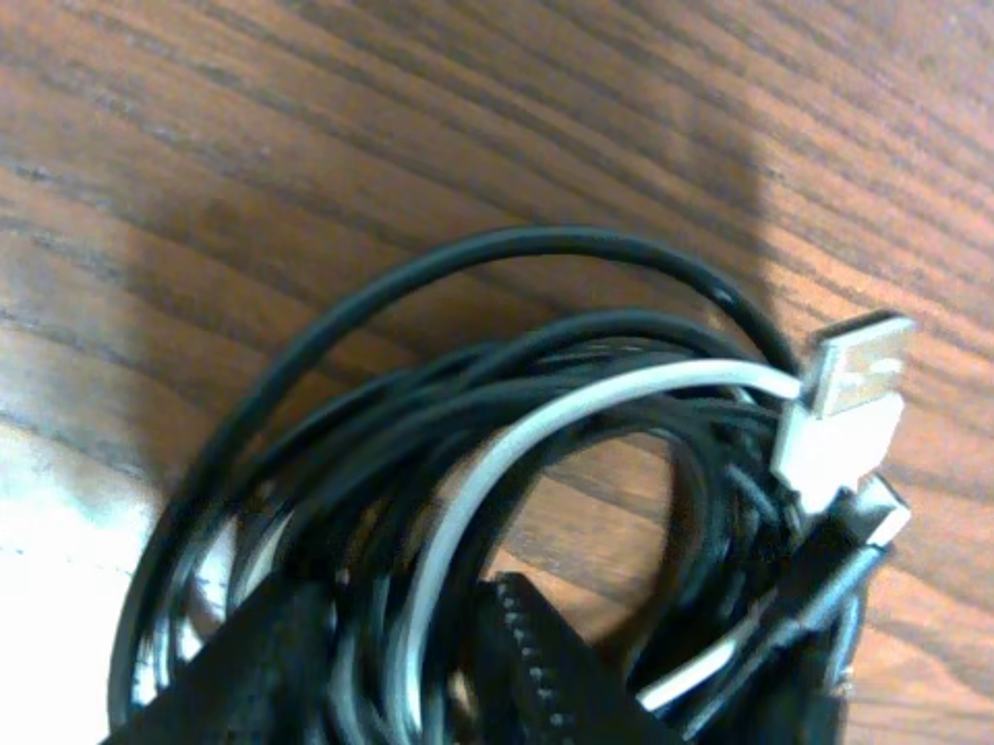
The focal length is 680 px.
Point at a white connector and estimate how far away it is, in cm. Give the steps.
Pixel: (837, 425)
Opposite edges: (801, 519), (882, 313)
Span in pixels = √((882 - 801)² + (519 - 313)²) = 221 px
Actual span ≈ 3.1 cm
Depth = focal length · actual span / span in pixels = 680 · 3.1 / 221 = 9.5 cm
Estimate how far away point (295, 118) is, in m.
0.10
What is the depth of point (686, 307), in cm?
12.8
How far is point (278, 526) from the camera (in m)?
0.10
